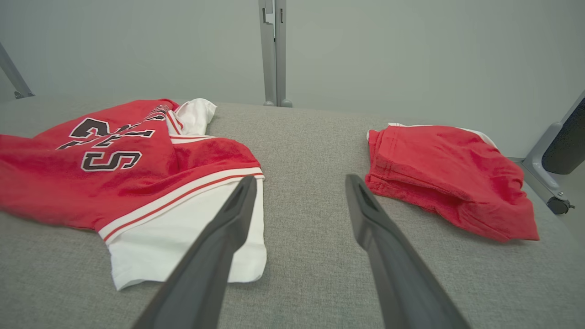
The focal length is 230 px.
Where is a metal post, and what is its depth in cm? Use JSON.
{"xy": [269, 50], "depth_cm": 65.8}
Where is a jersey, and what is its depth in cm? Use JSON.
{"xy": [92, 183], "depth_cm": 22.9}
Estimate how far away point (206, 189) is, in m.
0.226
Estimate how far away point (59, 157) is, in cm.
23.6
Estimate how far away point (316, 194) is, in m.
0.244
